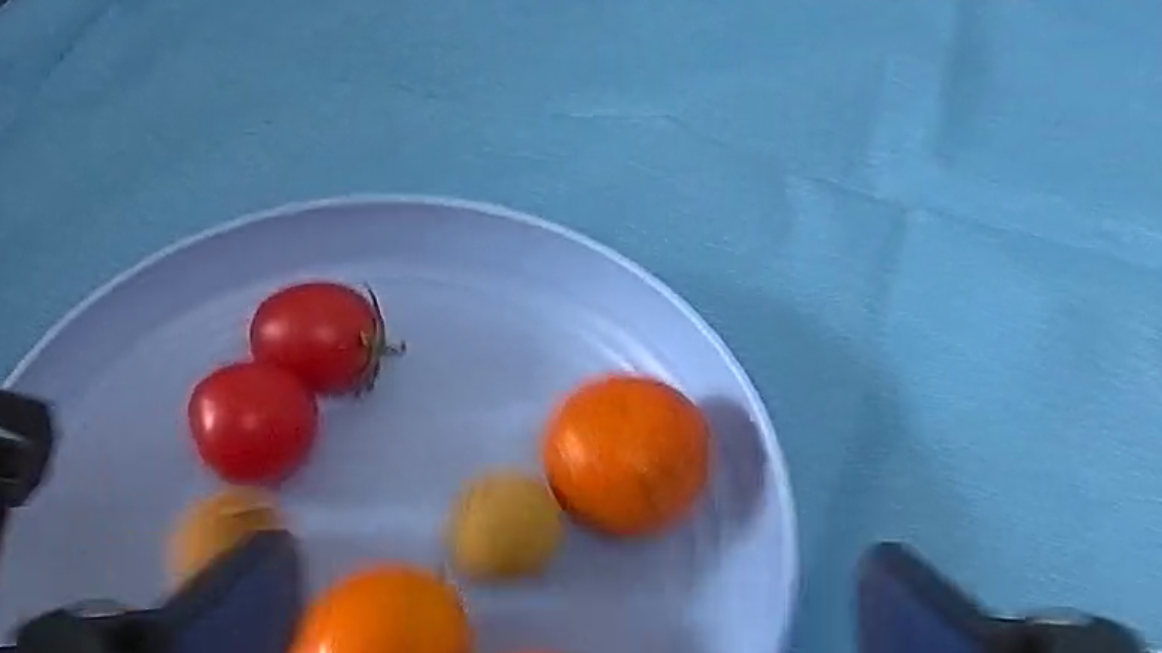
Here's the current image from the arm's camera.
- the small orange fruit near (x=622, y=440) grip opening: 3.7 cm.
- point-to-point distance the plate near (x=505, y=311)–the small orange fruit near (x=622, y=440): 6.4 cm.
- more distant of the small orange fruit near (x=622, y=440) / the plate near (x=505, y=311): The plate.
